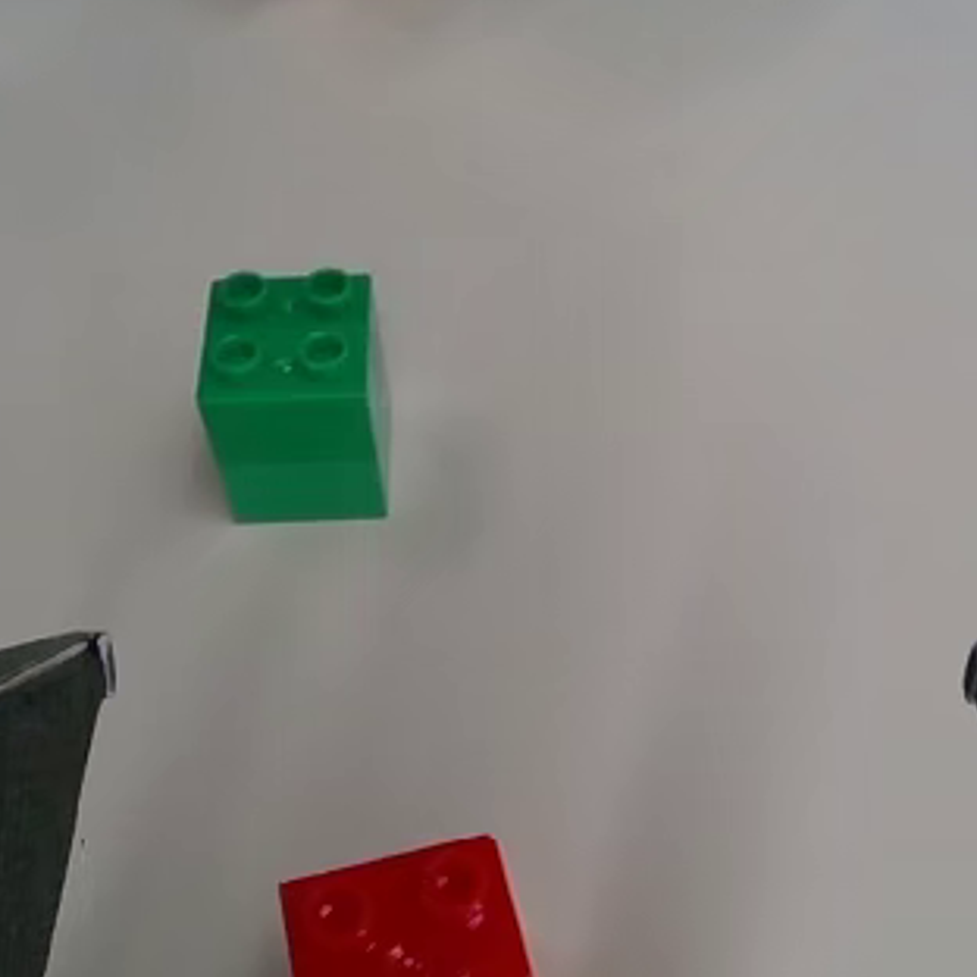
Operator: From the point of view of a person staring straight into this camera, is the green cube at x=292, y=386 toward their left or right?
Robot: right
Operator: After a quarter turn to the left, which edge would the green cube at x=292, y=386 be closer to, the top or bottom?
Robot: bottom
